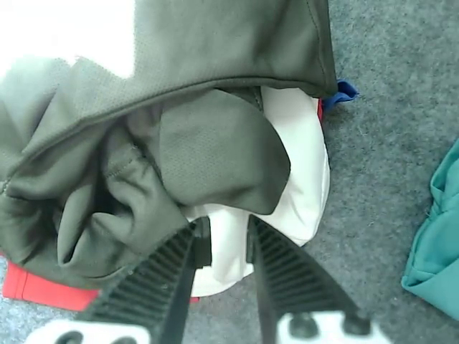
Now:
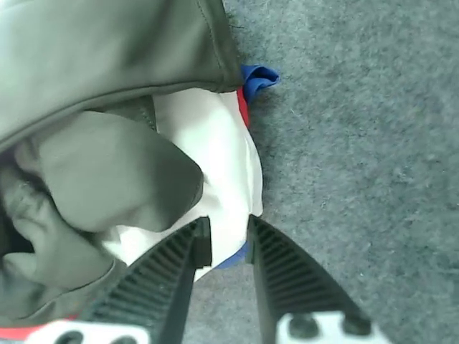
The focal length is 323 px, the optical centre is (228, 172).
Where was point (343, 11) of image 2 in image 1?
[423, 45]
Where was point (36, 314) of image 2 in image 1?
[110, 276]
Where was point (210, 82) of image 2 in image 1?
[313, 85]
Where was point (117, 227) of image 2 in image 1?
[206, 206]
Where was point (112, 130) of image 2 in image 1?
[235, 111]
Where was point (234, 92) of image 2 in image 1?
[317, 101]
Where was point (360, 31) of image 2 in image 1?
[435, 65]
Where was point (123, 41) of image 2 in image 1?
[255, 32]
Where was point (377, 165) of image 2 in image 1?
[429, 195]
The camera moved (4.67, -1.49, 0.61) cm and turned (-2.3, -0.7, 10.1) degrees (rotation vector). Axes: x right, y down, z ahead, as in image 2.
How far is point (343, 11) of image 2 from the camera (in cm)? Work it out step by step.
Match in image 1: (423, 45)
Lens distortion: small
With the camera's turn undone = (423, 45) rotated by (2.3, 0.7, -10.1) degrees = (405, -5)
Disparity in x = 405 − 343 = 62 px
Pixels from centre = 405 − 228 = 177 px
Depth = (focal length × move right − pixels from centre × move ahead) / disparity = (323 × 4.67 − 177 × 0.61) / 62 = (1508.41 − 107.97) / 62 = 1400.44 / 62 = 22.6 cm
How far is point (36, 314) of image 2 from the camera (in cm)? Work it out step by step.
Match in image 1: (110, 276)
Lens distortion: small
With the camera's turn undone = (110, 276) rotated by (2.3, 0.7, -10.1) degrees = (135, 280)
Disparity in x = 135 − 36 = 99 px
Pixels from centre = 135 − 228 = -93 px
Depth = (focal length × move right − pixels from centre × move ahead) / disparity = (323 × 4.67 − (-93) × 0.61) / 99 = (1508.41 − (-56.73)) / 99 = 1565.14 / 99 = 15.8 cm
